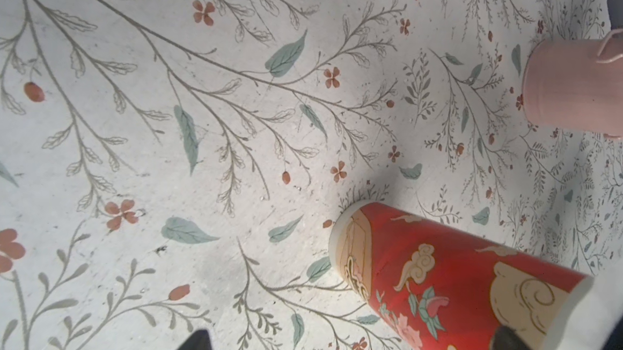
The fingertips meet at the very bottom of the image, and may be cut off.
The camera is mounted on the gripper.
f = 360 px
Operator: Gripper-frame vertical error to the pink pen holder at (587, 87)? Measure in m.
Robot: The gripper should go 0.024m down.
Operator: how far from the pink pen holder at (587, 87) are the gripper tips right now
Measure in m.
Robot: Something like 0.356m.
